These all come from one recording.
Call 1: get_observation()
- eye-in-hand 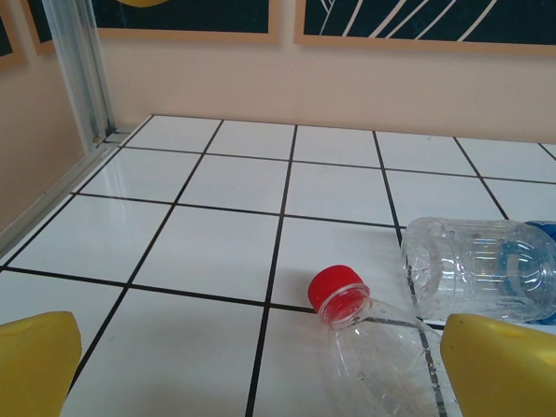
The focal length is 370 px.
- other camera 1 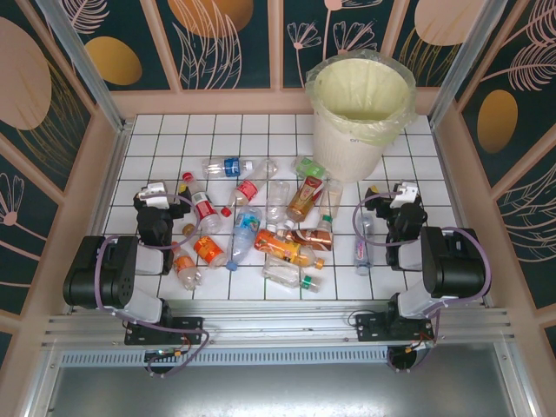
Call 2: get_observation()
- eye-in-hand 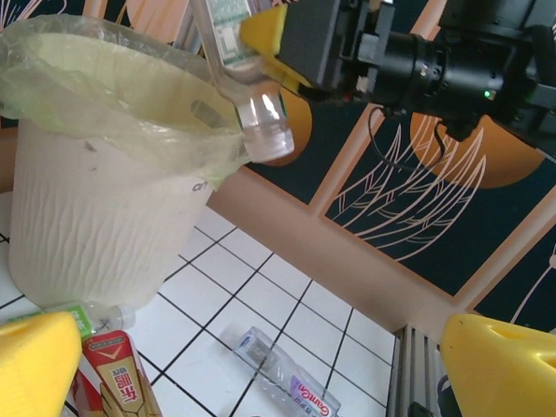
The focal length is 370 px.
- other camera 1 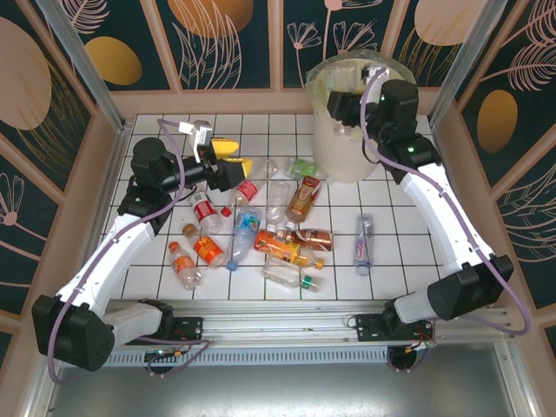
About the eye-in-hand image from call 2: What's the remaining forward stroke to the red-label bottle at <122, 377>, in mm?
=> 184
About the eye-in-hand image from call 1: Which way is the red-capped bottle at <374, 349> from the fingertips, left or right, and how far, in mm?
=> right by 69
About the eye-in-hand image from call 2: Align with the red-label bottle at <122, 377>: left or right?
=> left
